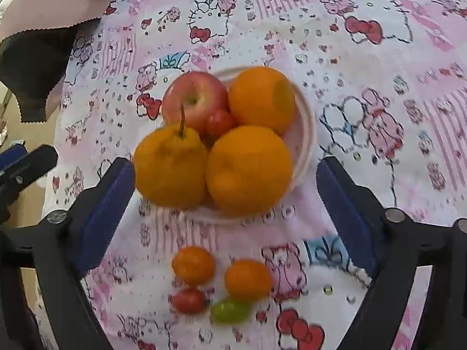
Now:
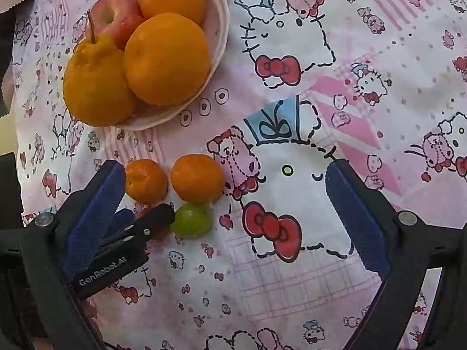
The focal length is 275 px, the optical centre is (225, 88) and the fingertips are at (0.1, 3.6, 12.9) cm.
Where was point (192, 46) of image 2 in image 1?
[281, 178]
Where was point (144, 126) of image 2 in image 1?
[206, 219]
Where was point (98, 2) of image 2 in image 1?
[183, 76]
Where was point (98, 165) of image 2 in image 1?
[144, 230]
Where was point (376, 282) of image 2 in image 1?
out of view
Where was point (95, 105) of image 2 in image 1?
[168, 195]
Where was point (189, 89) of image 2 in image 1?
[263, 206]
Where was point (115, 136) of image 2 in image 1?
[169, 210]
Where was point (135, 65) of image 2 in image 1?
[221, 176]
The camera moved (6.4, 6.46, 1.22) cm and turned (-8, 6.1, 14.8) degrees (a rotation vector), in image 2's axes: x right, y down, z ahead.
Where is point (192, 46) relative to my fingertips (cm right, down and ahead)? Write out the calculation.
Match in image 1: (281, 178)
Lens distortion: small
Corrected for the turn = (281, 178) rotated by (8, -6.1, -14.8) degrees = (265, 124)
Disparity in y = 124 - 46 = 78 px
Pixels from centre = 124 - 88 = 36 px
Depth = (focal length * move down - pixels from centre * move ahead) / disparity = (275 * 6.46 - 36 * 1.22) / 78 = (1776.5 - 43.92) / 78 = 1732.58 / 78 = 22.2 cm
Right of the camera = (x - centre x) * depth / focal length = (192 - 225) * 22.2 / 275 = -2.7 cm
Down from the camera = (y - centre y) * depth / focal length = (46 - 88) * 22.2 / 275 = -3.4 cm
Offset = (right, down, depth) - fingertips = (-2.7, -3.4, 22.2) - (0.1, 3.6, 12.9) = (-2.8, -7.0, 9.3) cm
Between the fingers? no
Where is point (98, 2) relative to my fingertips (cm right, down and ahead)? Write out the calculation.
Match in image 1: (183, 76)
Lens distortion: too large to triangulate
Depth ~ 29.5 cm
Right of the camera ~ -15.2 cm
Down from the camera ~ -10.4 cm
Offset = (right, down, depth) - fingertips = (-15.2, -10.4, 29.5) - (0.1, 3.6, 12.9) = (-15.3, -14.0, 16.6) cm
Between the fingers? no
